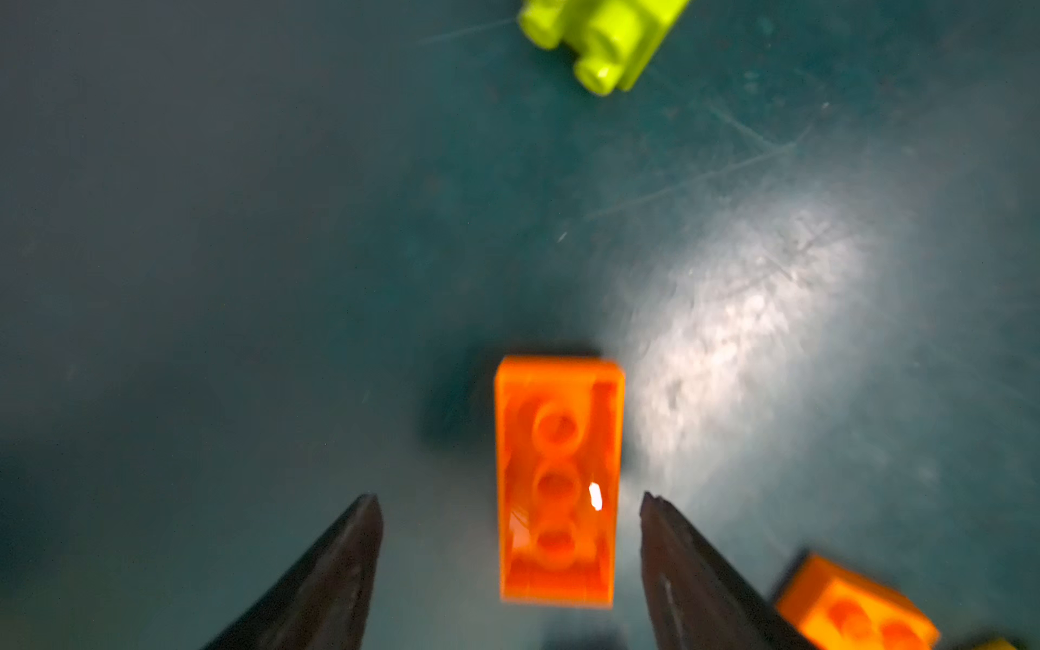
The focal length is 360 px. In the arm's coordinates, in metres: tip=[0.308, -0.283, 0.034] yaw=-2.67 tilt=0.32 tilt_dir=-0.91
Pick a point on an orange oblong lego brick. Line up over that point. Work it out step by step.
Orange oblong lego brick: at (558, 479)
Spot straight below the gripper: (514, 520)
Offset right in the image ≈ 0.012 m
Offset up in the image ≈ 0.012 m
Image right, in the arm's axes = (cos(yaw), sin(yaw)) = (cos(-2.67), sin(-2.67)) = (-0.891, -0.454)
Image up, in the arm's axes = (-sin(yaw), cos(yaw)) = (0.454, -0.891)
Move = offset right * image right + offset up * image up = 0.012 * (-0.891, -0.454) + 0.012 * (0.454, -0.891) = (-0.005, -0.016) m
Target = tip + move = (0.308, -0.283) + (-0.005, -0.016) = (0.303, -0.299) m
Distance to move = sqrt((-0.005)^2 + (-0.016)^2) = 0.017 m
Lined up to begin with (within 0.02 m)? 0.017 < 0.02, so yes
